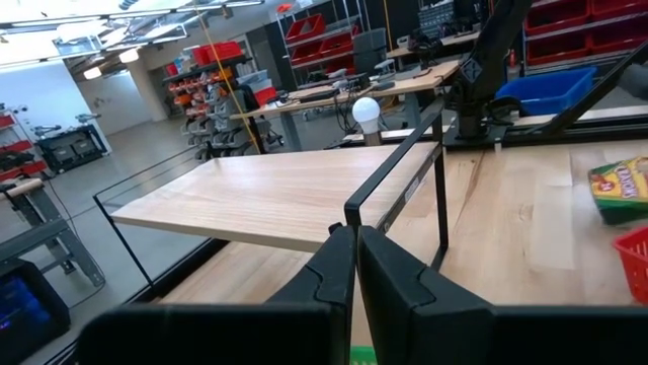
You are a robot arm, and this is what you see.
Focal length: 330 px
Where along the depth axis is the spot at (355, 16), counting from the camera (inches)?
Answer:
Around 159 inches.
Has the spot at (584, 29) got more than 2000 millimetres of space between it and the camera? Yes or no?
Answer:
Yes.
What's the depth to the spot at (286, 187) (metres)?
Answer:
Around 0.36 metres.
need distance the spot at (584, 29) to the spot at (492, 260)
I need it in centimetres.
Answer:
Around 391 centimetres.
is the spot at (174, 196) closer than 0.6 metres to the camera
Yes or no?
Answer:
Yes.
